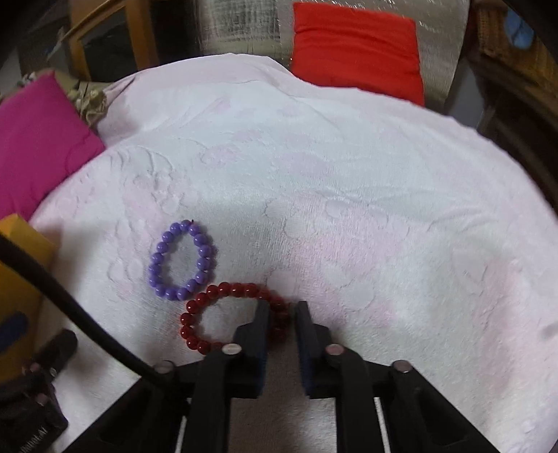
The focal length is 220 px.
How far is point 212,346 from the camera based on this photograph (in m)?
0.11

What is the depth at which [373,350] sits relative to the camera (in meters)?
0.10

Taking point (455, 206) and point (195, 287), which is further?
point (455, 206)

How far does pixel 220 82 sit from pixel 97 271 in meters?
0.36

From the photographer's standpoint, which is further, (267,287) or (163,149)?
(163,149)

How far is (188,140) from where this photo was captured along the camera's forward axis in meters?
0.26

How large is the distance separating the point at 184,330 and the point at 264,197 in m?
0.11

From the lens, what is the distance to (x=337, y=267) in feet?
0.44

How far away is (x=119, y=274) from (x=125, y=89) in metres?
0.48

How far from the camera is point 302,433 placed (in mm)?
77

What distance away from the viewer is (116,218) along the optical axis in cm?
17.3

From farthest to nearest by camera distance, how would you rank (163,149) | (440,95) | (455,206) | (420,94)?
(440,95), (420,94), (163,149), (455,206)

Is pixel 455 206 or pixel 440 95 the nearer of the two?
pixel 455 206

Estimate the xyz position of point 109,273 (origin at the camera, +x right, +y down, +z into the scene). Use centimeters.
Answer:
(-13.8, 3.4, 13.9)

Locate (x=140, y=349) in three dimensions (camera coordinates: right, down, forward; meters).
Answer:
(-0.090, 0.077, 0.107)

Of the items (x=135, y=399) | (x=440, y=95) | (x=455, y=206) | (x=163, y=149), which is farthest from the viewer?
(x=440, y=95)

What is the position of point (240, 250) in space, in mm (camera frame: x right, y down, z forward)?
(-26, 16, 147)

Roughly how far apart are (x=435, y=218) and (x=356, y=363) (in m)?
0.14

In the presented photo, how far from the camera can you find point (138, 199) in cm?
18.5

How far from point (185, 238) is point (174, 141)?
0.18 meters

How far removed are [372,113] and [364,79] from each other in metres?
0.29

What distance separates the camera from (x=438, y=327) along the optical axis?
10.4 cm

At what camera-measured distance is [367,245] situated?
138 millimetres
